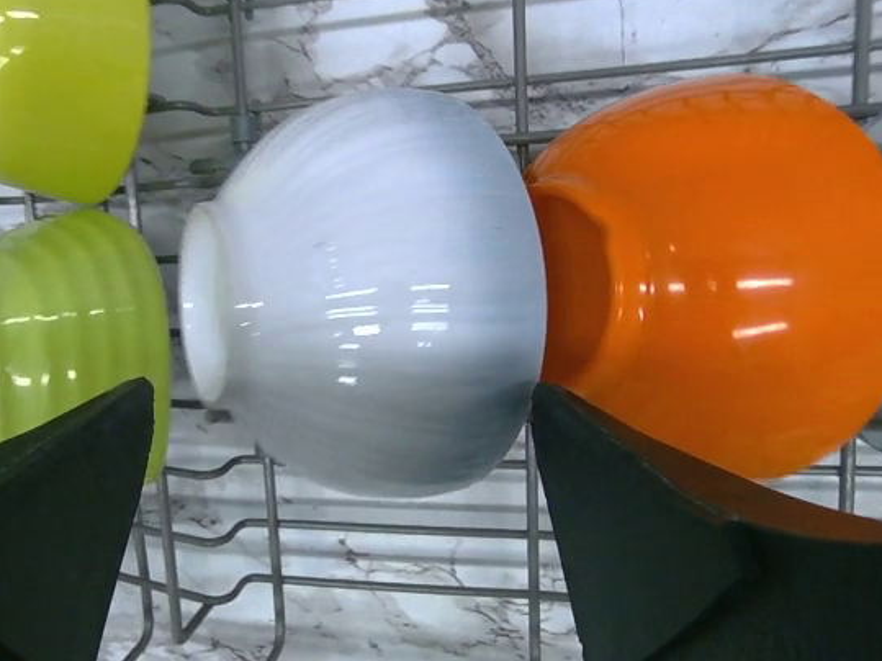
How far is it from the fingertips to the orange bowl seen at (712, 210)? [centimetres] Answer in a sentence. Right now, the orange bowl seen at (712, 210) is 9.3 cm from the gripper tips.
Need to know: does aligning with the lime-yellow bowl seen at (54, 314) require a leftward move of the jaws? Yep
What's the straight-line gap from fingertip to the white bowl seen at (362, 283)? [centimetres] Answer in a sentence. The Euclidean distance from the gripper fingertips to the white bowl seen at (362, 283) is 2.8 cm.
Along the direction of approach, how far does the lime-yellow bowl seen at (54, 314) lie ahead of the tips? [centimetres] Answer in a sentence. The remaining forward travel before the fingers are even with the lime-yellow bowl seen at (54, 314) is 4.5 cm.
